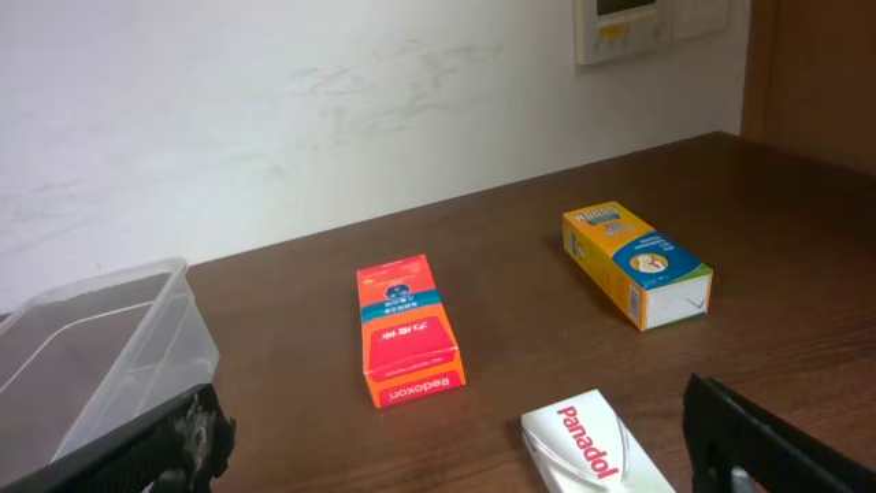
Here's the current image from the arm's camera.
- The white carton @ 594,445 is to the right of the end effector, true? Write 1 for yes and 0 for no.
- 1
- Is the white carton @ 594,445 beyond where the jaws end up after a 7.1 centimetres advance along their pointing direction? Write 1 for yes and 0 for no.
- 1
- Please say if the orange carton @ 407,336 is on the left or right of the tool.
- Relative to the end effector, the orange carton @ 407,336 falls on the left.
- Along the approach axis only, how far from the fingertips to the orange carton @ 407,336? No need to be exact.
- Looking down the gripper's axis, the fingertips are behind the orange carton @ 407,336 by 0.20 metres.
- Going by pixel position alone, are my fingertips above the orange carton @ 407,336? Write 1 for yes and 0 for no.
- 0.
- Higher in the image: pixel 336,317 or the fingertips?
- Pixel 336,317 is higher in the image.
